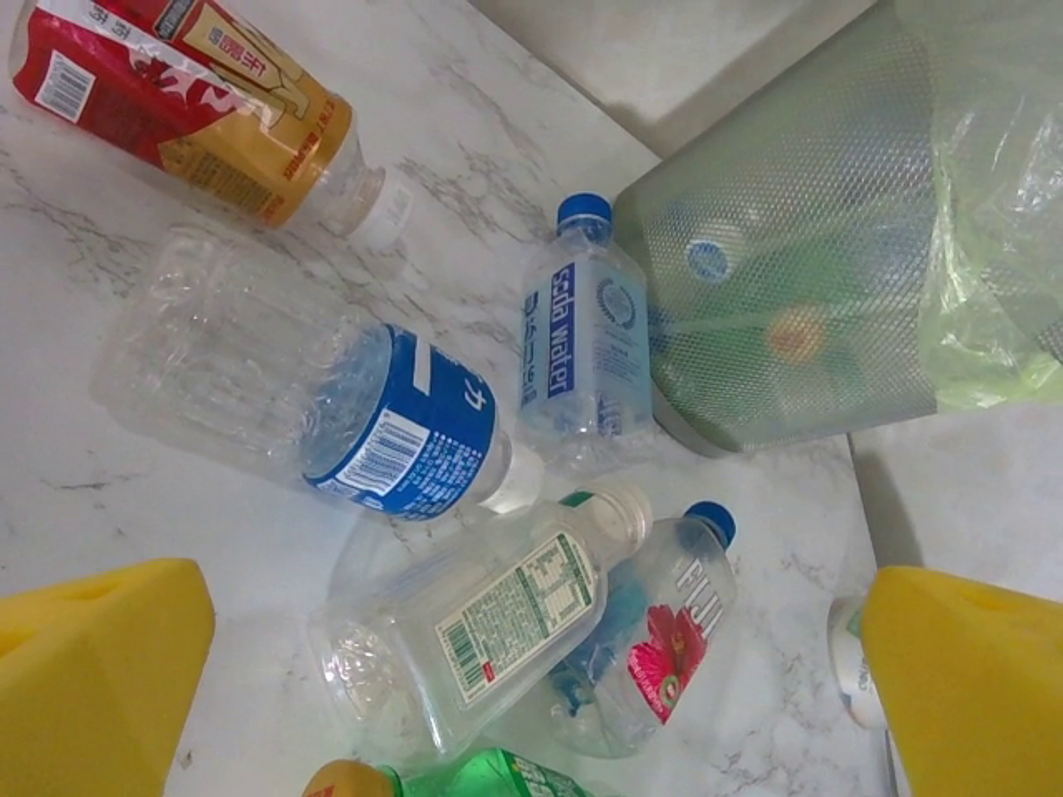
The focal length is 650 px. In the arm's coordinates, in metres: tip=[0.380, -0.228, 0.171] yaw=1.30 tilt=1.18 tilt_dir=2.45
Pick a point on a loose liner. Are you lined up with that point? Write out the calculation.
Loose liner: at (997, 249)
Where the gripper would land, going straight down: (169, 662)
Error right in the picture ~ 0.211 m
Error up in the picture ~ 0.161 m
Picture right, in the arm's axes = (cos(yaw), sin(yaw)) = (cos(1.30), sin(1.30)) = (0.267, 0.964)
Picture up, in the arm's axes = (-sin(yaw), cos(yaw)) = (-0.964, 0.267)
Move = error right * picture right + error up * picture up = 0.211 * (0.267, 0.964) + 0.161 * (-0.964, 0.267) = (-0.099, 0.246) m
Target = tip + move = (0.380, -0.228) + (-0.099, 0.246) = (0.281, 0.018) m
Distance to move = sqrt((-0.099)**2 + 0.246**2) = 0.265 m
Lined up (within 0.02 m)? 0.265 >= 0.02, so no
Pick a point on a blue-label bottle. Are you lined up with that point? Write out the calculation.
Blue-label bottle: at (324, 400)
Where the gripper would land, going straight down: (169, 662)
Error right in the picture ~ 0.024 m
Error up in the picture ~ 0.091 m
Picture right, in the arm's axes = (cos(yaw), sin(yaw)) = (cos(1.30), sin(1.30)) = (0.267, 0.964)
Picture up, in the arm's axes = (-sin(yaw), cos(yaw)) = (-0.964, 0.267)
Move = error right * picture right + error up * picture up = 0.024 * (0.267, 0.964) + 0.091 * (-0.964, 0.267) = (-0.081, 0.047) m
Target = tip + move = (0.380, -0.228) + (-0.081, 0.047) = (0.299, -0.181) m
Distance to move = sqrt((-0.081)**2 + 0.047**2) = 0.094 m
Lined up (within 0.02 m)? 0.094 >= 0.02, so no
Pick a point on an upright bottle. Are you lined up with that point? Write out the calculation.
Upright bottle: at (582, 341)
Where the gripper would land, going straight down: (169, 662)
Error right in the picture ~ 0.132 m
Error up in the picture ~ 0.152 m
Picture right, in the arm's axes = (cos(yaw), sin(yaw)) = (cos(1.30), sin(1.30)) = (0.267, 0.964)
Picture up, in the arm's axes = (-sin(yaw), cos(yaw)) = (-0.964, 0.267)
Move = error right * picture right + error up * picture up = 0.132 * (0.267, 0.964) + 0.152 * (-0.964, 0.267) = (-0.111, 0.168) m
Target = tip + move = (0.380, -0.228) + (-0.111, 0.168) = (0.269, -0.060) m
Distance to move = sqrt((-0.111)**2 + 0.168**2) = 0.201 m
Lined up (within 0.02 m)? 0.201 >= 0.02, so no
